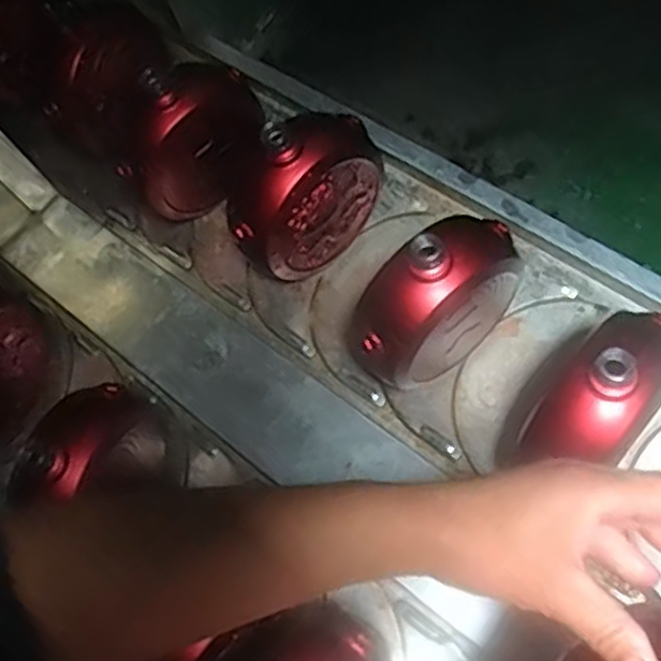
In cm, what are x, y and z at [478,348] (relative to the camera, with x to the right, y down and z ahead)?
(12.3, 1.5, 63.5)

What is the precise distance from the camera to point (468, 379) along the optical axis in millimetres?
628

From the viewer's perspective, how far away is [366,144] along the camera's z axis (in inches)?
24.19

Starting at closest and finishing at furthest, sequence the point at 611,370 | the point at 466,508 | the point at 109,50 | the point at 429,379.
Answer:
the point at 466,508
the point at 611,370
the point at 429,379
the point at 109,50

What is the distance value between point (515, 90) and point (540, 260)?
3.003ft

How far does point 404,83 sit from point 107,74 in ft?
2.981

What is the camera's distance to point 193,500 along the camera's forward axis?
1.148 ft

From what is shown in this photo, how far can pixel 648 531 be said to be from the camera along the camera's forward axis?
365 millimetres

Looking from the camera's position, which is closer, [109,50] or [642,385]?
[642,385]

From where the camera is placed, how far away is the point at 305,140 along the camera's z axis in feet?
1.883

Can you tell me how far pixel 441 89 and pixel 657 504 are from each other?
4.271 ft

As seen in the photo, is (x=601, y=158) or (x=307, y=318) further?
(x=601, y=158)

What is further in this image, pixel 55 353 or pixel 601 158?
pixel 601 158

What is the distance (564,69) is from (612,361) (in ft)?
3.769

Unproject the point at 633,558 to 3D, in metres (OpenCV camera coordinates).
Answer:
(0.149, 0.112, 0.374)

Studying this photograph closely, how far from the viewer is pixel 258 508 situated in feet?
1.137

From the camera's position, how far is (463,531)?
0.332 m

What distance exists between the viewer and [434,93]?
4.932 feet

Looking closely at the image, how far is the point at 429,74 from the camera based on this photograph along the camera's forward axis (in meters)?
1.483

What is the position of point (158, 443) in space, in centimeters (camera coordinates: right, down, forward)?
(-13.8, 9.1, 61.5)

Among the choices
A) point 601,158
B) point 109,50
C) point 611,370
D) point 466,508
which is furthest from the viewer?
point 601,158

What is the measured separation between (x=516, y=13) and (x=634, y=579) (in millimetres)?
1290

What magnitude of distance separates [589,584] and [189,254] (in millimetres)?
508
